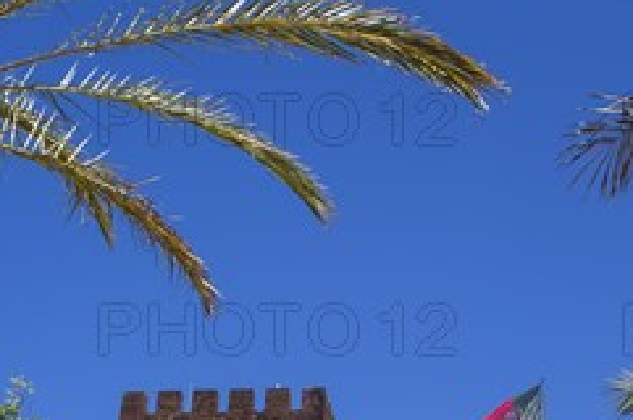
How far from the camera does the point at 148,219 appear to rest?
9.73m

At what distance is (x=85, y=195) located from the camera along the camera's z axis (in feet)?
31.7

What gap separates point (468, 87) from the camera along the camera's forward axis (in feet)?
27.5

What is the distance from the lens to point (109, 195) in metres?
9.52

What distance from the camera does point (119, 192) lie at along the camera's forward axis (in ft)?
31.0

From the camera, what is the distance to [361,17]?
846 cm
